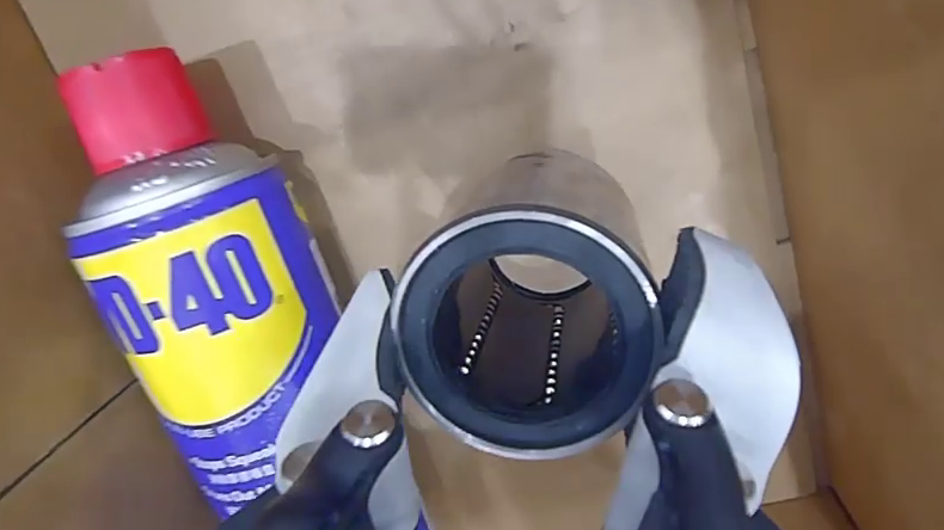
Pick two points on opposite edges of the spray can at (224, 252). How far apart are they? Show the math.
Physical size ≈ 5.9 cm
Endpoints: (102, 317), (302, 212)
Size in pixels = √((302 - 102)² + (317 - 212)²) = 226 px
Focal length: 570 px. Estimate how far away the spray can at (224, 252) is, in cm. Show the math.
Distance = focal length · physical size / size in pixels = 570 · 5.9 / 226 = 14.9 cm
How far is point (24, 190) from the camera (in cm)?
16.8
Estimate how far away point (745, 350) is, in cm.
8.9
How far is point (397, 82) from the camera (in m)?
0.18
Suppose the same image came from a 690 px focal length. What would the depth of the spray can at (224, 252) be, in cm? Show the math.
Distance = focal length · physical size / size in pixels = 690 · 5.9 / 226 = 18.0 cm
